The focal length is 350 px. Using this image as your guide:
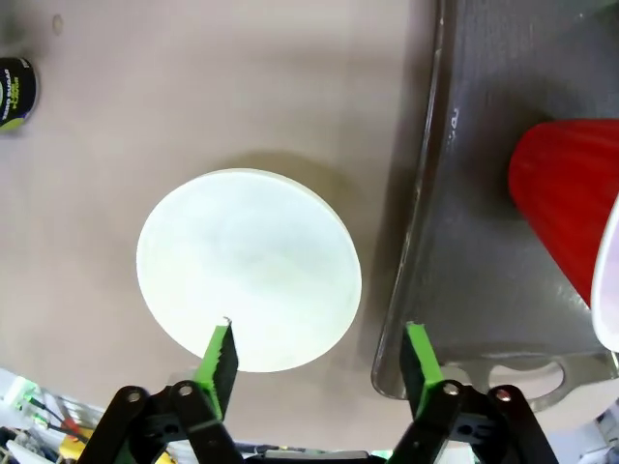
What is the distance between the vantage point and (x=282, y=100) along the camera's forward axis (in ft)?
0.57

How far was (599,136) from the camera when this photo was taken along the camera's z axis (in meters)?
0.10

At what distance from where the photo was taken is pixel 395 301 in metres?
0.20

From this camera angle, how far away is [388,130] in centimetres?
17.8

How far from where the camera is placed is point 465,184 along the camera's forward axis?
0.18 m

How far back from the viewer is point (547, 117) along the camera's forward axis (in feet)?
0.54

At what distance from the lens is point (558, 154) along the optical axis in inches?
4.84

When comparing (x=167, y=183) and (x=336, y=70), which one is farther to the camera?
(x=167, y=183)

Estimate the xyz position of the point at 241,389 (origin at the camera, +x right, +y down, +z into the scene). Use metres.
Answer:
(-0.056, 0.120, 0.261)

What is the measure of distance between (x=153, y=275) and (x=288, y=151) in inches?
3.80

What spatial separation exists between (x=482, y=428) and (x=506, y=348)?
0.18 meters

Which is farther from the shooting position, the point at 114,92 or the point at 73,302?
the point at 73,302

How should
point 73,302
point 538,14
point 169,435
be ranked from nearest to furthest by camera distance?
point 169,435 < point 538,14 < point 73,302

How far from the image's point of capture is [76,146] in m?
0.18

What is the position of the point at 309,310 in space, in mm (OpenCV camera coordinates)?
(0, 35, 171)

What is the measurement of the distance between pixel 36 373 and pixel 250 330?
0.31 metres

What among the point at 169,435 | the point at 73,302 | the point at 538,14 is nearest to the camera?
the point at 169,435

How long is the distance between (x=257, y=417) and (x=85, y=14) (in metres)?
0.33

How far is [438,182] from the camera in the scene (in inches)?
7.28

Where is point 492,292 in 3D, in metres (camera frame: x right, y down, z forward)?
(0.124, 0.035, 0.214)

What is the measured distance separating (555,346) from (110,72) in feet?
1.26

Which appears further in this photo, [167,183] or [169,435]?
[167,183]

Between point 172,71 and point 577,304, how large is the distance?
1.072 ft
